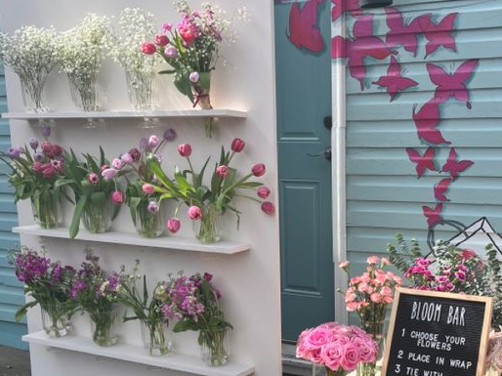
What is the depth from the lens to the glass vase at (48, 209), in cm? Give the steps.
Edge pixels: (47, 190), (47, 229)
Physical size parallel to the image plane ≈ 17.8 cm
Size in pixels = 229 − 190 = 39 px
Focal length ≈ 740 px
Depth = focal length × physical size ÷ size in pixels = 740 × 17.8 ÷ 39 = 337.7 cm
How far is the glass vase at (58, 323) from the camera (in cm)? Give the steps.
Edge pixels: (43, 323), (71, 323)
Physical size parallel to the image plane ≈ 13.3 cm
Size in pixels = 71 − 43 = 28 px
Depth = focal length × physical size ÷ size in pixels = 740 × 13.3 ÷ 28 = 351.5 cm
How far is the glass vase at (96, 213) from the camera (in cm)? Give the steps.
Edge pixels: (102, 197), (102, 233)
Physical size parallel to the image plane ≈ 16.0 cm
Size in pixels = 233 − 197 = 36 px
Depth = focal length × physical size ÷ size in pixels = 740 × 16.0 ÷ 36 = 328.9 cm
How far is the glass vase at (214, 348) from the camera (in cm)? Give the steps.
Edge pixels: (214, 330), (214, 367)
Physical size parallel to the image plane ≈ 15.3 cm
Size in pixels = 367 − 330 = 37 px
Depth = focal length × physical size ÷ size in pixels = 740 × 15.3 ÷ 37 = 306.0 cm
